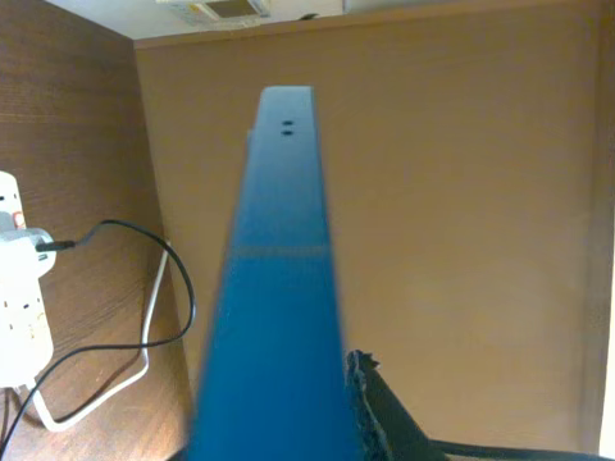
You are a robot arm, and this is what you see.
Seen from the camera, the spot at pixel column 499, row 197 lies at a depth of 0.687 metres.
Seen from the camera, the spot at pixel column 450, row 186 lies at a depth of 0.696 metres.
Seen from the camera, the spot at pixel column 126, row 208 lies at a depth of 0.678 metres.
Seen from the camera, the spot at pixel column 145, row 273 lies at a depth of 0.722 metres.
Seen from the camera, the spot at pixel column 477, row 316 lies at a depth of 0.742 metres.
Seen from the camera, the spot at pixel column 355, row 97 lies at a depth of 0.688 metres.
